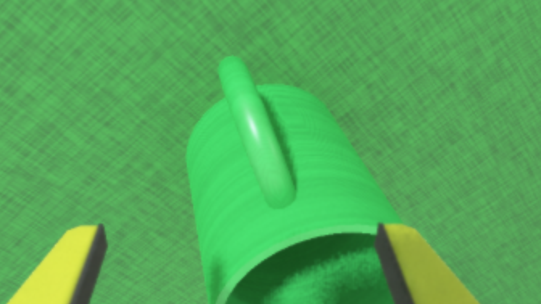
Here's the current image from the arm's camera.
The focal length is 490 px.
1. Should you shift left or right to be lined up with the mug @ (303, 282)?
right
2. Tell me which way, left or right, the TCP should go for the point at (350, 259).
right
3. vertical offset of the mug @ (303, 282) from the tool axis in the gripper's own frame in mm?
100 down
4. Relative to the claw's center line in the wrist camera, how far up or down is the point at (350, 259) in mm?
88 down
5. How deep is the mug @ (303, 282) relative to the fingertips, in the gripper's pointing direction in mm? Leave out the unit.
82
